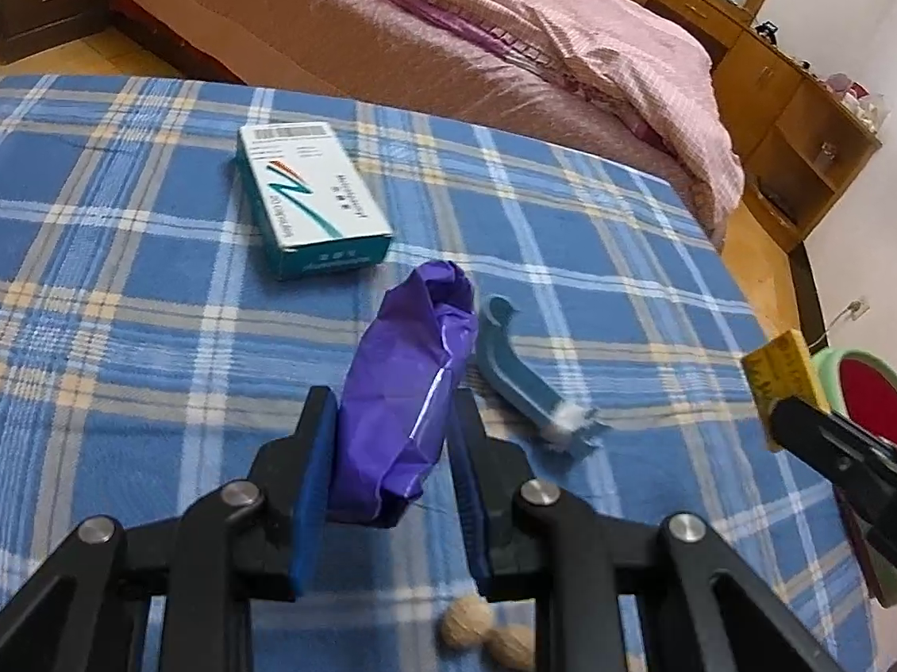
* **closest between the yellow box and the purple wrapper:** The purple wrapper
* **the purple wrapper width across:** 2.7 cm
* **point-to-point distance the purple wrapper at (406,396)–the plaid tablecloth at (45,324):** 13.8 cm
